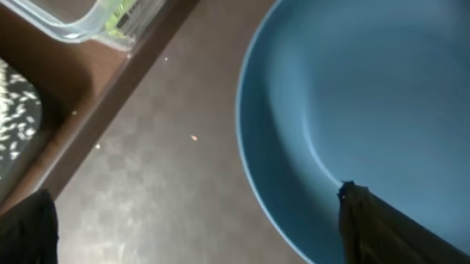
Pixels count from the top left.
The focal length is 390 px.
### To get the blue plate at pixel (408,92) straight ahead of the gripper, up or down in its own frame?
down

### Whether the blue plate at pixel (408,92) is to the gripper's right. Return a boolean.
True

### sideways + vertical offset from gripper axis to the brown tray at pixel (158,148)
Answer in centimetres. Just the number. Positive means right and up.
(-2.3, -8.7)

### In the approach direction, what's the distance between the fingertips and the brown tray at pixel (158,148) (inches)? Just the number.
6.2

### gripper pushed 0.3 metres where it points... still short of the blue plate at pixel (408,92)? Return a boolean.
False

